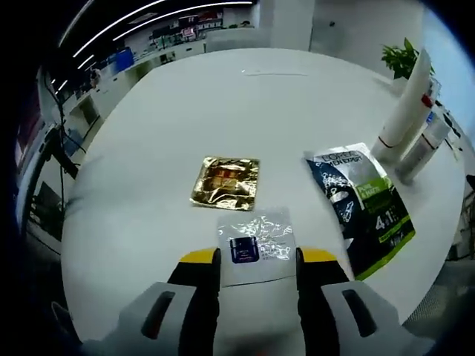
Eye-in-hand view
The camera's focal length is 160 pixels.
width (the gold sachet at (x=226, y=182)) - 0.07 m.
